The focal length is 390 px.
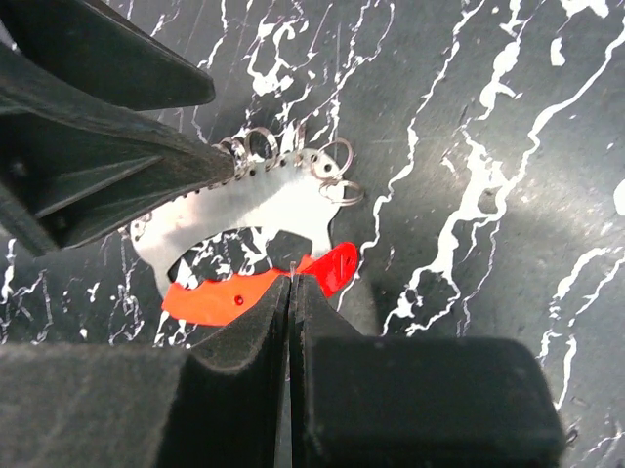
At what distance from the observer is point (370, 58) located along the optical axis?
0.19m

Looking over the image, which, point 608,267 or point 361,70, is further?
point 361,70

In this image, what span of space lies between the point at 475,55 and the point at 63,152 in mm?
175

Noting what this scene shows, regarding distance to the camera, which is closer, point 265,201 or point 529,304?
point 529,304

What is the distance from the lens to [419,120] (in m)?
0.19

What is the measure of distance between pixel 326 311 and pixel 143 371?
71mm

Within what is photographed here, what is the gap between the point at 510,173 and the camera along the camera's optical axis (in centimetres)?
17.2

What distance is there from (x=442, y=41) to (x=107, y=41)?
5.94 inches

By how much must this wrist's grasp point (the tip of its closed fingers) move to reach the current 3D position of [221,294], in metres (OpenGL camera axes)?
(-0.047, -0.017, -0.080)

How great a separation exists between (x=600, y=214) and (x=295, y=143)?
146 millimetres

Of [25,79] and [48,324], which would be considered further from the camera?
[48,324]

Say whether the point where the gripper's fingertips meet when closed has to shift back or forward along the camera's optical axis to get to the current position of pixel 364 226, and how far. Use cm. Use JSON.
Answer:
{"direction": "forward", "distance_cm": 4.9}

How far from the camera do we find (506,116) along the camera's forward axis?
6.73 inches

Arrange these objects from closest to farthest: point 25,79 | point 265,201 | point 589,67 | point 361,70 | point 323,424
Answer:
point 323,424
point 25,79
point 589,67
point 361,70
point 265,201

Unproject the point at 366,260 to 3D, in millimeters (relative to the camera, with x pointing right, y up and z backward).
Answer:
(28, -12, -199)

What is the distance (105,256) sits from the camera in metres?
0.27

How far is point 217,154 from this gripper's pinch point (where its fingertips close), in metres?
0.06

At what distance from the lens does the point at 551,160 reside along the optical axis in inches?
6.50

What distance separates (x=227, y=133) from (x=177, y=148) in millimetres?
84

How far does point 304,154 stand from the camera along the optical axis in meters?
0.21

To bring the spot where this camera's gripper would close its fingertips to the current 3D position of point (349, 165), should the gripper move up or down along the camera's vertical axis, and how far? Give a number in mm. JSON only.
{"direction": "up", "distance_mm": 53}

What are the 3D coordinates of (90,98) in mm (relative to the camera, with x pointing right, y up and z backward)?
(-73, 45, -124)

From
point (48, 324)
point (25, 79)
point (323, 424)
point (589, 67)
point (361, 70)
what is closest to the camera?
point (323, 424)

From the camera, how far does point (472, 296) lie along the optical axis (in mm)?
180

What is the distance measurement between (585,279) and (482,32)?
0.12 m

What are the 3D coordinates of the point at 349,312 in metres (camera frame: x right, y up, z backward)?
(0.019, -0.040, -0.204)

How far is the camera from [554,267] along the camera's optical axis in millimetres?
167
